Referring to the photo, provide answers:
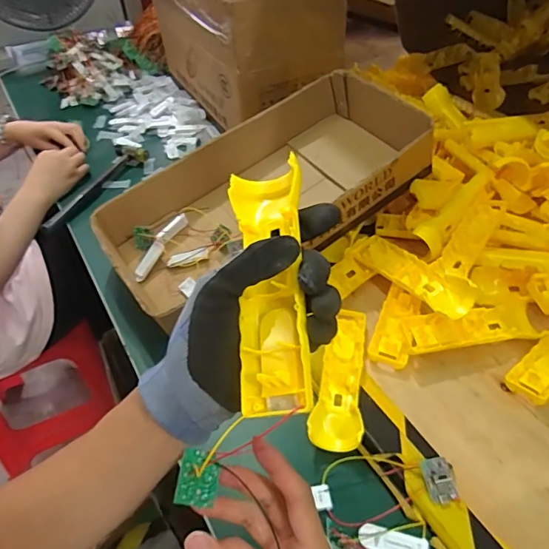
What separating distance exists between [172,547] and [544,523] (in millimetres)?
905

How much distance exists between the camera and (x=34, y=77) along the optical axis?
3.777ft

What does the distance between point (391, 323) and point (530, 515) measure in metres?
0.220

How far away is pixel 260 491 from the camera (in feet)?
1.053

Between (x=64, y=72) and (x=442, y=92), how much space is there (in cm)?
83.0

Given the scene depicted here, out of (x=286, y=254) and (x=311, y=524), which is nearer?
(x=286, y=254)

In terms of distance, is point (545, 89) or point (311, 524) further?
point (545, 89)

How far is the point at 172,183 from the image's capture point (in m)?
0.657

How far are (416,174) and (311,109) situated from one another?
8.12 inches

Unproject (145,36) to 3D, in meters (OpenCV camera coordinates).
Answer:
(-0.304, -0.561, 1.099)

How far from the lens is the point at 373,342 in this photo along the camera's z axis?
516mm

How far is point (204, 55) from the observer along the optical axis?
0.800 m

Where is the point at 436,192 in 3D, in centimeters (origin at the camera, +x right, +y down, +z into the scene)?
(21.5, -11.0, 61.9)

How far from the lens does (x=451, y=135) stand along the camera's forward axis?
2.340 ft

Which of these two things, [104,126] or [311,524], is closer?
[311,524]

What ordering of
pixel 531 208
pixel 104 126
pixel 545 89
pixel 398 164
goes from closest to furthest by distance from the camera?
pixel 398 164 → pixel 531 208 → pixel 545 89 → pixel 104 126

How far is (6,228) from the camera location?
0.712 m

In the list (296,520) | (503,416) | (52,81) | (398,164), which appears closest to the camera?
(296,520)

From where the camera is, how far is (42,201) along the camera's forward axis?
2.503 feet

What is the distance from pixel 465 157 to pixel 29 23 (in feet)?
3.663

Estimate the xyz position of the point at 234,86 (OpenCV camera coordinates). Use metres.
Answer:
(-0.064, -0.304, 0.755)

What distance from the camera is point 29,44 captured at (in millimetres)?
1210

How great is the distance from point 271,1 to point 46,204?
472 millimetres
